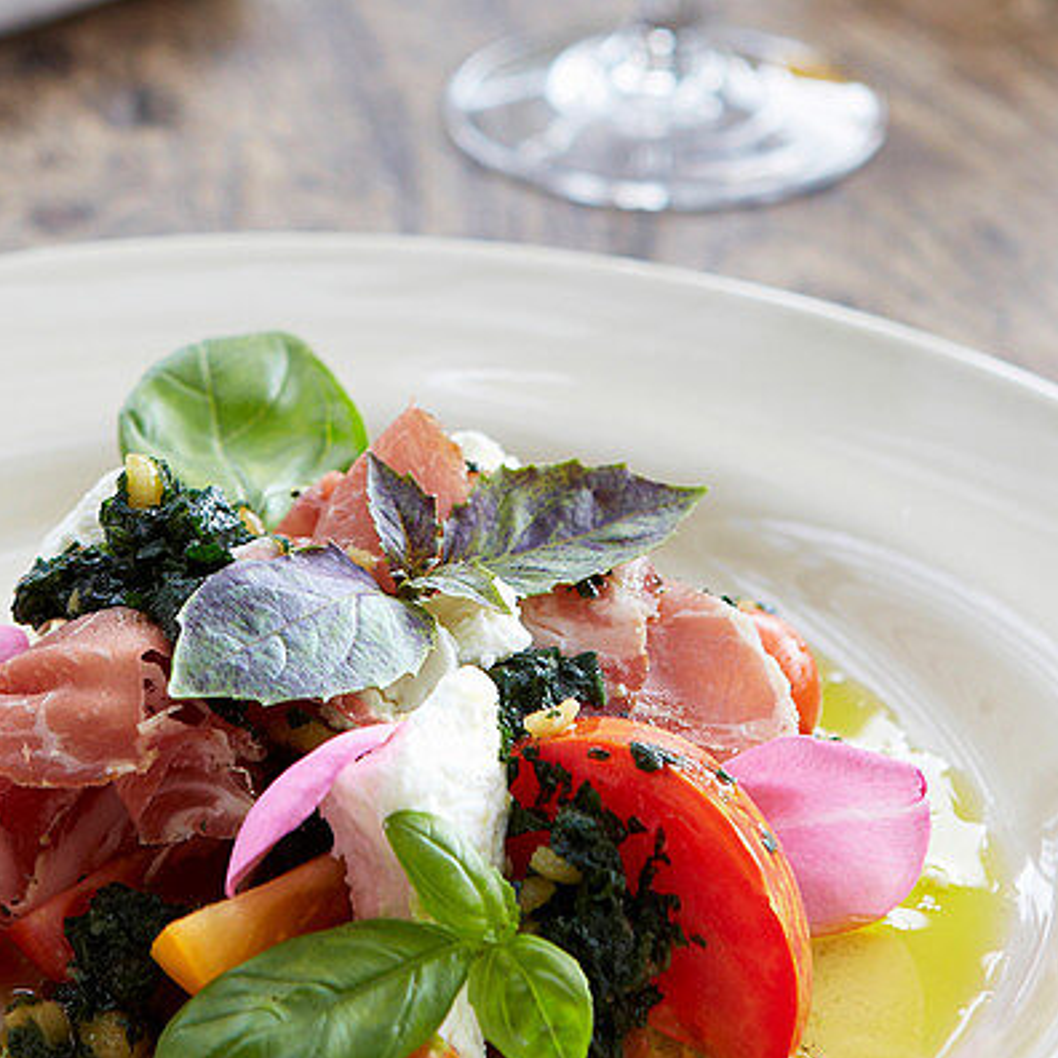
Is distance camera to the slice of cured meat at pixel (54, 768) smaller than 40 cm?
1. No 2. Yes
1. No
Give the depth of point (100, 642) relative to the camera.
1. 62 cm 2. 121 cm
1. 62 cm
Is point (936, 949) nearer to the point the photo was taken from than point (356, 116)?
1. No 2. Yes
2. Yes
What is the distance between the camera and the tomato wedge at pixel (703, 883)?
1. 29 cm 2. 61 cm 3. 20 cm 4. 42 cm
2. 61 cm
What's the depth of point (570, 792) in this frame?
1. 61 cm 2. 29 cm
1. 61 cm
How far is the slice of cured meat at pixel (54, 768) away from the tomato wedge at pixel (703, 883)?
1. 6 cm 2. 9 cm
2. 9 cm
